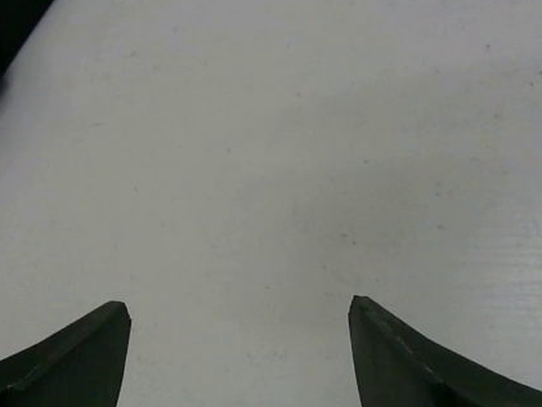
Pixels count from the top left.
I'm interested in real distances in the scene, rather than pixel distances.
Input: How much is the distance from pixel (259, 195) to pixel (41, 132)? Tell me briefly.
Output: I'd say 0.244 meters.
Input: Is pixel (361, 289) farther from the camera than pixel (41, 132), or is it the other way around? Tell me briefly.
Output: Farther: pixel (41, 132)
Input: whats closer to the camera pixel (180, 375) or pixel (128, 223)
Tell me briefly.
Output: Pixel (180, 375) is nearer.
